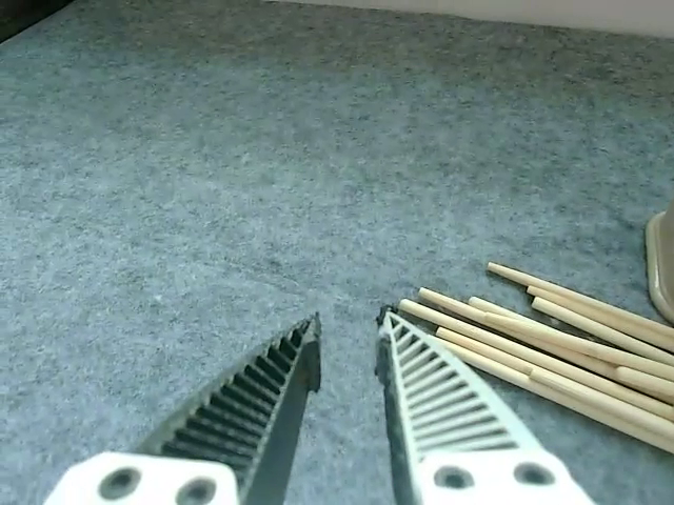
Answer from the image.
Question: Give me the range from the camera to the surface at (x=653, y=174).
Answer: 271 mm

Question: Report the point-to-point distance between the surface at (x=39, y=293) and the surface at (x=294, y=237).
Answer: 134 mm

Question: What is the distance between the camera and the surface at (x=449, y=17)?
Answer: 410 mm

Question: Is the surface at (x=357, y=175) nearer the camera than the surface at (x=39, y=293), or is it the reverse?
Answer: the surface at (x=39, y=293)

Question: What distance separates the surface at (x=65, y=229) from the camera?
Answer: 274 mm

Question: Check: the surface at (x=325, y=317) nearer than 300 mm to camera? Return a boolean.
Answer: true

Question: I'm wondering how far the surface at (x=325, y=317) is from the surface at (x=653, y=174).
Answer: 205 mm

